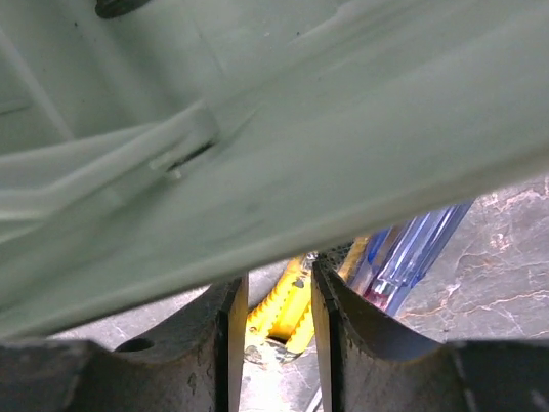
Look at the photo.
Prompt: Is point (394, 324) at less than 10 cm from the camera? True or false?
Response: true

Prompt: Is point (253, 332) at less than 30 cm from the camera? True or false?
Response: true

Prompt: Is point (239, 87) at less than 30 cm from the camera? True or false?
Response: true

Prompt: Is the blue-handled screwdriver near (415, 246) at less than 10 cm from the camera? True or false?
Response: false

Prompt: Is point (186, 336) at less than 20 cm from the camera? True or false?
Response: true

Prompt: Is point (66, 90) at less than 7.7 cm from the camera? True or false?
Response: false

